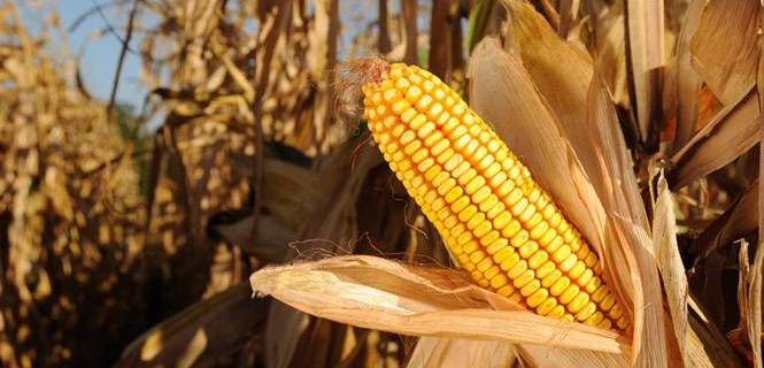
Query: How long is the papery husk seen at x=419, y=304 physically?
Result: Taking its longest dimension, the papery husk seen at x=419, y=304 measures about 17.5 cm.
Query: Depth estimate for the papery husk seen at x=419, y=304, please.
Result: The depth of the papery husk seen at x=419, y=304 is 59.4 cm.
